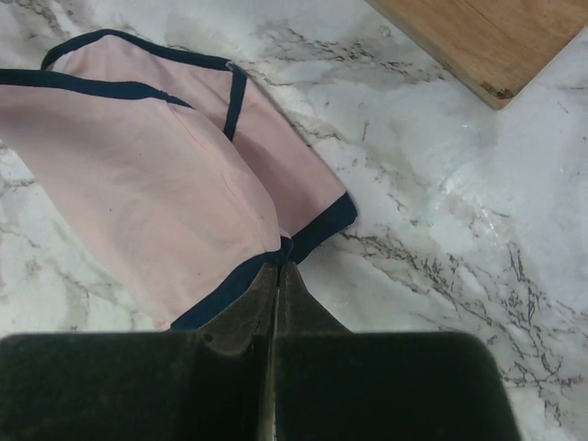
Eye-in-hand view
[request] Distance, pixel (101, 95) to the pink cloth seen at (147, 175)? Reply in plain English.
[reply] Pixel (101, 95) and the pink cloth seen at (147, 175) are 6.1 centimeters apart.
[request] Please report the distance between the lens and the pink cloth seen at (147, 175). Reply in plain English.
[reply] Seen from the camera, the pink cloth seen at (147, 175) lies at a depth of 22.0 centimeters.
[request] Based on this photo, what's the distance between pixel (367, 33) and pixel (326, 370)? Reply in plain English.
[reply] distance from pixel (367, 33) to pixel (326, 370) is roughly 19.9 centimeters
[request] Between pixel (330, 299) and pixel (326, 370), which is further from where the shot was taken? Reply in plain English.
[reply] Of pixel (326, 370) and pixel (330, 299), the one farther from the camera is pixel (330, 299).
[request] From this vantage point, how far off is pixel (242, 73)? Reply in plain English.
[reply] From the viewpoint of this photo, pixel (242, 73) is 21.2 centimeters away.
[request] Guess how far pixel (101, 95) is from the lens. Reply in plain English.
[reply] Relative to the camera, pixel (101, 95) sits at a depth of 22.6 centimeters.
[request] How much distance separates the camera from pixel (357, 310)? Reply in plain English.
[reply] Pixel (357, 310) is at a depth of 20.9 centimeters.
